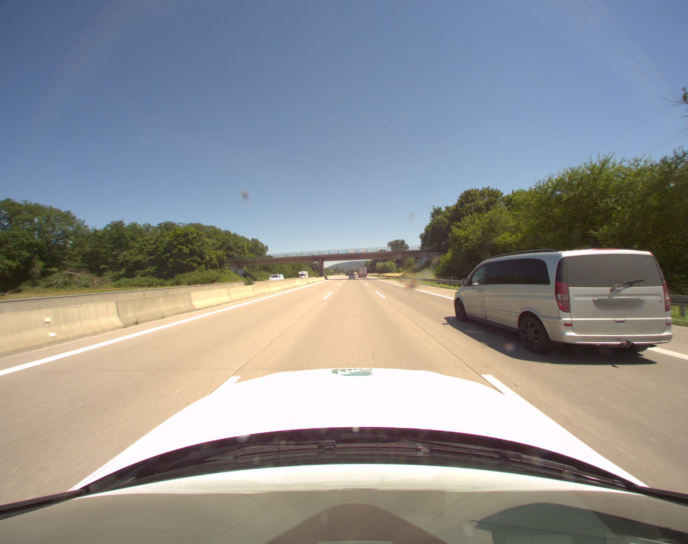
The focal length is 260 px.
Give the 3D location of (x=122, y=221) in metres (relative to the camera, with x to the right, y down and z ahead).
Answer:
(-64.94, -13.81, 73.74)

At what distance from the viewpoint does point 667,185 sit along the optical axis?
1287 centimetres

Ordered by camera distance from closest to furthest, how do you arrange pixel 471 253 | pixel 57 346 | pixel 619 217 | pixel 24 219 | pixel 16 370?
1. pixel 16 370
2. pixel 57 346
3. pixel 619 217
4. pixel 471 253
5. pixel 24 219

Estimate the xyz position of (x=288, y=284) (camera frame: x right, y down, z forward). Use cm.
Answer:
(-666, 159, 2854)

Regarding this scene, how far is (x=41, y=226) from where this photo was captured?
60081 mm

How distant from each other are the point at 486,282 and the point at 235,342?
6.07m

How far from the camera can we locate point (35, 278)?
5636cm

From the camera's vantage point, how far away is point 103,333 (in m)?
7.02

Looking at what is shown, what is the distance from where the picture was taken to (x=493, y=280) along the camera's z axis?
625 centimetres

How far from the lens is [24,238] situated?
5466 centimetres

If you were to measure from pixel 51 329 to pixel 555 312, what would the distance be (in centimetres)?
1060

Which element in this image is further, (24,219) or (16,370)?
(24,219)

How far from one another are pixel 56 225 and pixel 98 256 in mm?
14839

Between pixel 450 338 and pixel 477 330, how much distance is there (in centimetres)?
120

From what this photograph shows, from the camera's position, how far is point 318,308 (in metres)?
11.3

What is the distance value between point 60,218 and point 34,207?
5005 mm

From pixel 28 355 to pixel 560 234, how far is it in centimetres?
2363

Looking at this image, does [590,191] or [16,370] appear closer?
[16,370]

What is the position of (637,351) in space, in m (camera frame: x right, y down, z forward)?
(3.47, 0.96, 3.09)

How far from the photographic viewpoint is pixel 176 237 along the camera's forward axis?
64.2 m

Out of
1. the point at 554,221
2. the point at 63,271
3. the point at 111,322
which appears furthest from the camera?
the point at 63,271

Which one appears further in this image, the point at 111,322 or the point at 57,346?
the point at 111,322

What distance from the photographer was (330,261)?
6768 cm
